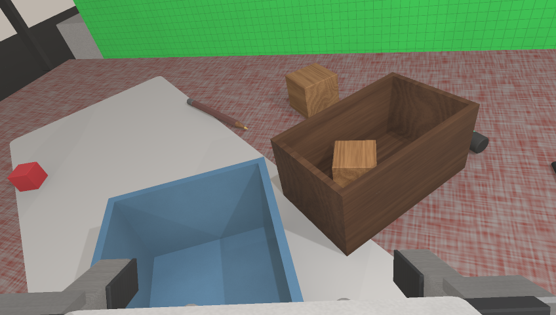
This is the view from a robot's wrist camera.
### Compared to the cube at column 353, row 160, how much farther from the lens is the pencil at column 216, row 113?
15.5 cm

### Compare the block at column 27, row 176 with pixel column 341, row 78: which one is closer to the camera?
the block at column 27, row 176

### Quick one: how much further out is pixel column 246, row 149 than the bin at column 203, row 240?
9.6 cm

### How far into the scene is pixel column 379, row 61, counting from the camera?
48.4 cm

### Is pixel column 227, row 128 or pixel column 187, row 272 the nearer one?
pixel column 187, row 272

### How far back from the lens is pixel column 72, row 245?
31.6 cm

